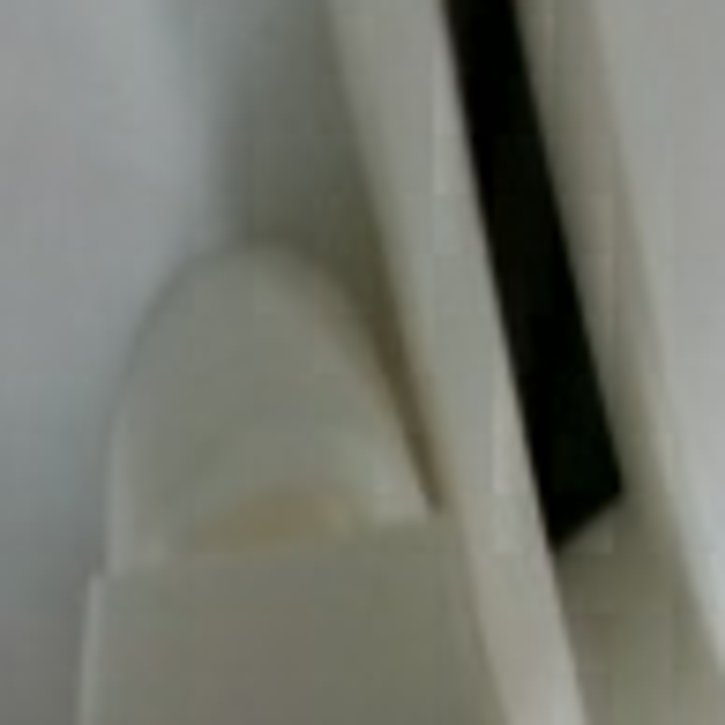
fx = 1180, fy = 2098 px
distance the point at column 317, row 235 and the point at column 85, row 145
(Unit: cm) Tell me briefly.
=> About 2.6 cm apart.
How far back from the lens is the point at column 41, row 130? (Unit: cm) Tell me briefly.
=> Estimated at 12.2 cm.
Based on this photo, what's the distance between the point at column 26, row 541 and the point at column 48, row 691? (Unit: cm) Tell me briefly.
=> Approximately 1.2 cm.
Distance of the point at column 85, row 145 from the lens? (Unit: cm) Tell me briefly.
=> Somewhere near 12.3 cm.
